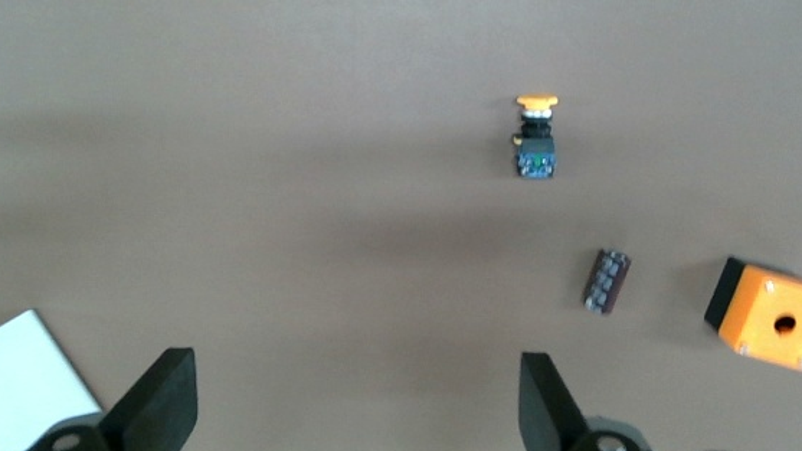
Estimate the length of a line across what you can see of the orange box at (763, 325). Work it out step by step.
True size ≈ 8.7 cm
Edge pixels: (751, 357), (785, 273)
Apparent size = √((785 − 751)² + (357 − 273)²) = 91 px
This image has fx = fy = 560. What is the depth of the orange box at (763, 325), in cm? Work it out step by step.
Distance = focal length × true size / apparent size = 560 × 8.7 / 91 = 53.5 cm
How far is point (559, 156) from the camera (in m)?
0.56
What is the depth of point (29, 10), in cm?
56.7
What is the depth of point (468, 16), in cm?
54.4
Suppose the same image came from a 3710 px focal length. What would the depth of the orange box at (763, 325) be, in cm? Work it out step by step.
Distance = focal length × true size / apparent size = 3710 × 8.7 / 91 = 354.7 cm
